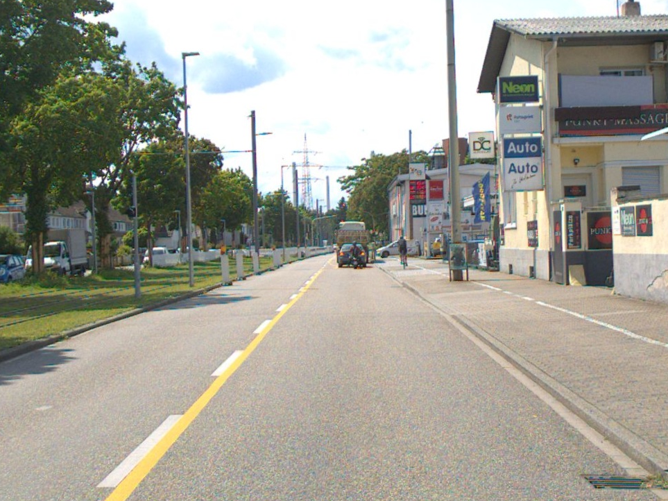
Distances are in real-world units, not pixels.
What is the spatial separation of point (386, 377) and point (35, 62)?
1062 inches

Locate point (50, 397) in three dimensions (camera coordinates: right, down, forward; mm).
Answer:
(-3013, 1490, 12119)

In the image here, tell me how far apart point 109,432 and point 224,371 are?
160 inches

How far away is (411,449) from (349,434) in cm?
78

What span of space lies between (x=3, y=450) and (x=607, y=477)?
4.61 meters

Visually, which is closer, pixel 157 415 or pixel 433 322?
pixel 157 415

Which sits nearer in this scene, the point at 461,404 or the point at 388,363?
the point at 461,404

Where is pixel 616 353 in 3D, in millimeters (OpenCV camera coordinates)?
(3584, 1245, 14062)

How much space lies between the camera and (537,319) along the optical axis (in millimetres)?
19779

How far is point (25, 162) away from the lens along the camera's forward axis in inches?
2066

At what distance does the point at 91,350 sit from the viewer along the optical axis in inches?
695

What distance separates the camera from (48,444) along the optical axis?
353 inches

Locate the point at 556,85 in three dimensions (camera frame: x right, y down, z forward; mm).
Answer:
(6798, -4793, 33922)

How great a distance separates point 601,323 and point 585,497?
466 inches

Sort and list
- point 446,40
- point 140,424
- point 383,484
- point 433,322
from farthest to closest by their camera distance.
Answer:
point 446,40, point 433,322, point 140,424, point 383,484

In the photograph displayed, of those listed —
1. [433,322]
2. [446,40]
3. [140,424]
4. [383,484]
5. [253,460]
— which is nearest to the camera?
[383,484]

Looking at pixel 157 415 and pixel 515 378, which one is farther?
pixel 515 378

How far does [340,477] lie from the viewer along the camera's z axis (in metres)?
7.43

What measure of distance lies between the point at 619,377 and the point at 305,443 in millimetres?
4643

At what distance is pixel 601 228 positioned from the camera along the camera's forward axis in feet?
102

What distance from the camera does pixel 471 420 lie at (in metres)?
9.83

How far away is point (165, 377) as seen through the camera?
13.2m

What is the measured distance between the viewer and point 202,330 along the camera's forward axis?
20.0m
